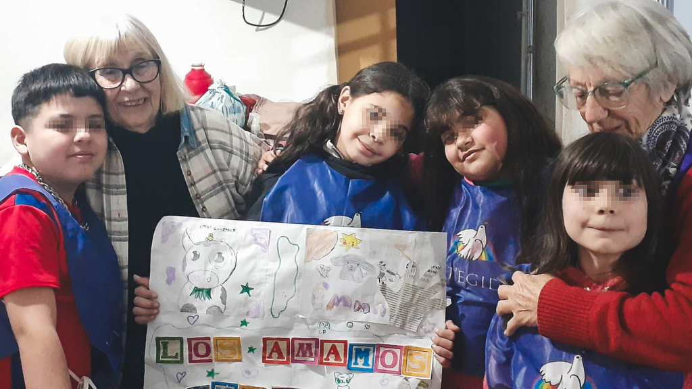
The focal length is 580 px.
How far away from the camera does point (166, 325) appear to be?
1.06m

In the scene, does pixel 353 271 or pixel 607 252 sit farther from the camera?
pixel 353 271

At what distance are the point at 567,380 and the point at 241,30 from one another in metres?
2.15

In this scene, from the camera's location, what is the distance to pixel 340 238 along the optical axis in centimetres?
105

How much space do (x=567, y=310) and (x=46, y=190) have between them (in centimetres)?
87

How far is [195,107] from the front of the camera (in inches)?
49.2

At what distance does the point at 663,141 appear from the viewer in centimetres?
94

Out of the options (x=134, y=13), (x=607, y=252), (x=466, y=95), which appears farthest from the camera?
(x=134, y=13)

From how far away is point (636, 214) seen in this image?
0.85 m

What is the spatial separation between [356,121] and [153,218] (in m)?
0.45

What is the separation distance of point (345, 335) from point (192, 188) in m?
0.43

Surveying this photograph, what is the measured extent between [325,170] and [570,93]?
0.48m

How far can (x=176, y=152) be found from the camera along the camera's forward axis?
3.90 feet

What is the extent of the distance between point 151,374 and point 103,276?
0.66 feet

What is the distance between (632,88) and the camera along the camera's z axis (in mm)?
960

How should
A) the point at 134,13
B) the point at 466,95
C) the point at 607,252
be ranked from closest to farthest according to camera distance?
the point at 607,252 < the point at 466,95 < the point at 134,13

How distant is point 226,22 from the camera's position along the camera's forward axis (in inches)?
101

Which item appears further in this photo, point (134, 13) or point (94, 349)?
point (134, 13)

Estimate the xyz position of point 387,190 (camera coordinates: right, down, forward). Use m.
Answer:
(0.08, -0.01, 1.12)

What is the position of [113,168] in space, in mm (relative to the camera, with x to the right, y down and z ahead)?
(-450, -50, 1122)

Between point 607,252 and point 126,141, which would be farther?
point 126,141

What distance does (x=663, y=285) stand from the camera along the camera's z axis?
89cm

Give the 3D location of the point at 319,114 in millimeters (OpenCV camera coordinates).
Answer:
(-54, -165, 1206)
